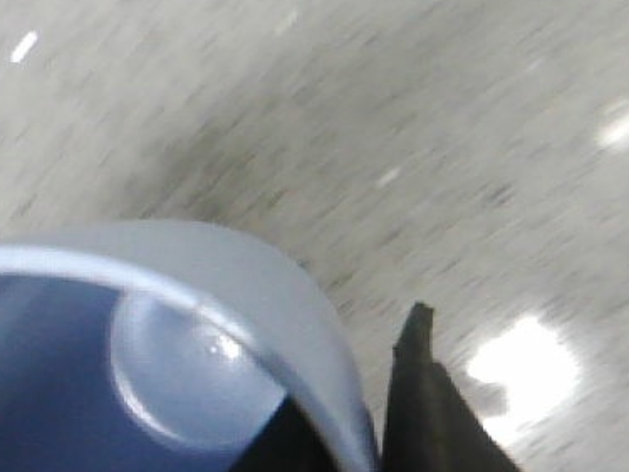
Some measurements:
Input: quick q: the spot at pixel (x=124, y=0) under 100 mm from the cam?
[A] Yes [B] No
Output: B
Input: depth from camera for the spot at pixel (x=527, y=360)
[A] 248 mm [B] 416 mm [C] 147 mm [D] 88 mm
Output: A
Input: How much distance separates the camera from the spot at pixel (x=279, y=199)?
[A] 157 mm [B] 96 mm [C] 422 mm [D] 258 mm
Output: D
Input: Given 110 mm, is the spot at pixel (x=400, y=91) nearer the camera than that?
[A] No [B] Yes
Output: A
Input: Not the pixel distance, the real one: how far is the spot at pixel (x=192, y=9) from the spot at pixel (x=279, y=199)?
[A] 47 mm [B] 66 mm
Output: B
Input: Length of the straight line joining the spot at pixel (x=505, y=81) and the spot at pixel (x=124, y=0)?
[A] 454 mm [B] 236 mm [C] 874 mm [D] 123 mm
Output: D
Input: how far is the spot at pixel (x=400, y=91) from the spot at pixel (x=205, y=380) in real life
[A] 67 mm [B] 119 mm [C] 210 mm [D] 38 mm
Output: B
